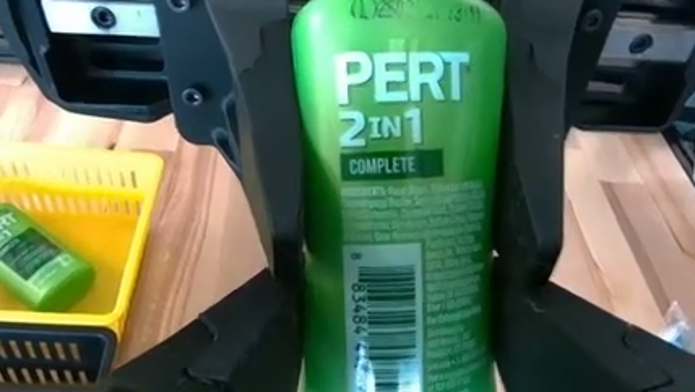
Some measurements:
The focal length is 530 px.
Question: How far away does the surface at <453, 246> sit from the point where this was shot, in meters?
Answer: 0.082

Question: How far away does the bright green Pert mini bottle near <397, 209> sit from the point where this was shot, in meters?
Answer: 0.081

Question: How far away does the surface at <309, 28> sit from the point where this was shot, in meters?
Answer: 0.081

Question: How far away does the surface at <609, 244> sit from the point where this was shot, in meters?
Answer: 0.407

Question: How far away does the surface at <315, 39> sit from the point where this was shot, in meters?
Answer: 0.081

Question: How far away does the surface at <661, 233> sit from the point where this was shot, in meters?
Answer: 0.424

